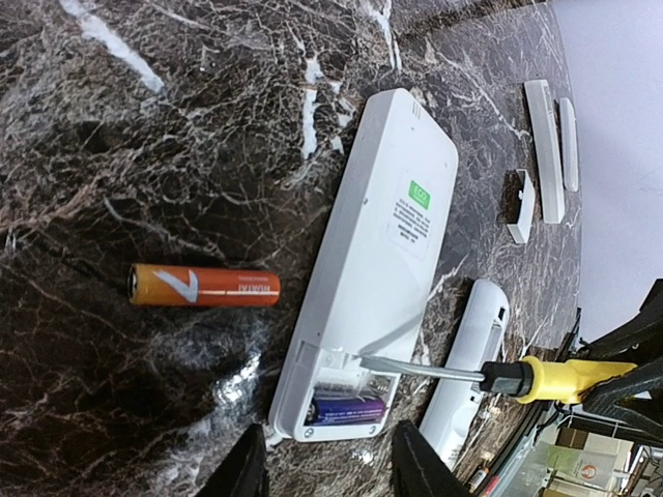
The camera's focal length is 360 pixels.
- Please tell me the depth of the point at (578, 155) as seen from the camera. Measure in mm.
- 549 mm.
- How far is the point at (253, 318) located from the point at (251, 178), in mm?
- 44 mm.
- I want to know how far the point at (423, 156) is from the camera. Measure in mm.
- 135 mm.
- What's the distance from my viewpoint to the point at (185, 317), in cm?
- 9.4 cm.
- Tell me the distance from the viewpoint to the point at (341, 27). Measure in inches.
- 5.0 in.
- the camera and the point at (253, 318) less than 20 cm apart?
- Yes.
